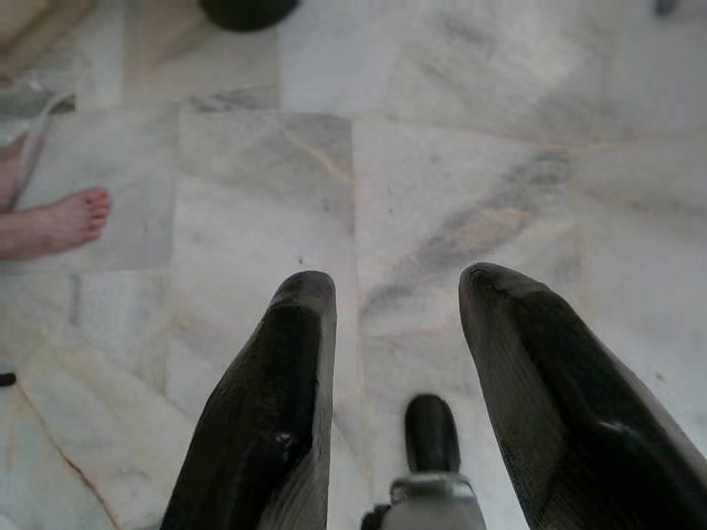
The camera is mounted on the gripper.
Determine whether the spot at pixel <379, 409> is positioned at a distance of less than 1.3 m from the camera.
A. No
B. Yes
B. Yes

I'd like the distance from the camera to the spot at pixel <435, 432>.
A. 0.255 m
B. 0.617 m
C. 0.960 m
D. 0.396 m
B. 0.617 m

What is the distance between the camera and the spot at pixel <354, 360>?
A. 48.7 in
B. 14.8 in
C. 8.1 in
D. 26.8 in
D. 26.8 in

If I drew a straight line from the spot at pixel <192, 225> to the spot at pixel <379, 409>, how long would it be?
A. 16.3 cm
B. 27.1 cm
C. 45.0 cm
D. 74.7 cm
C. 45.0 cm

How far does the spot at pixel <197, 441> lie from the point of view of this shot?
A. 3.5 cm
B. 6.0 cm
B. 6.0 cm

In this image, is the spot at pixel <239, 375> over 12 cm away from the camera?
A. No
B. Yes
A. No

